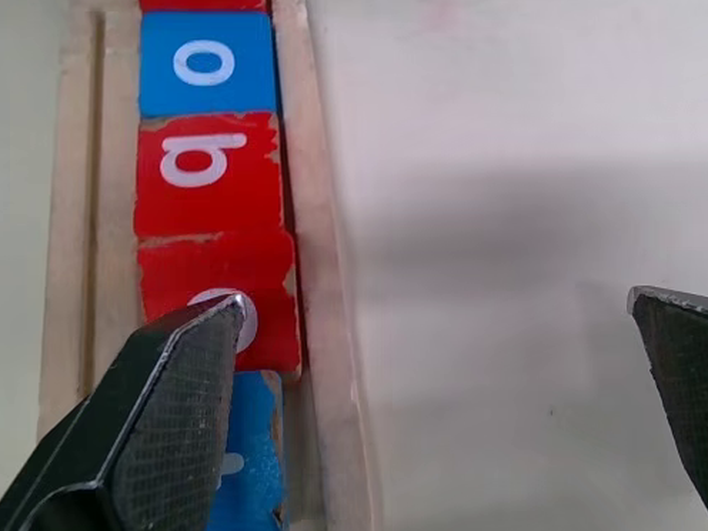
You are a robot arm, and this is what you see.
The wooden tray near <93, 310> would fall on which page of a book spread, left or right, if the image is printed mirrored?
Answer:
Right.
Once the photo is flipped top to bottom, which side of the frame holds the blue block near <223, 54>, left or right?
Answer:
Left.
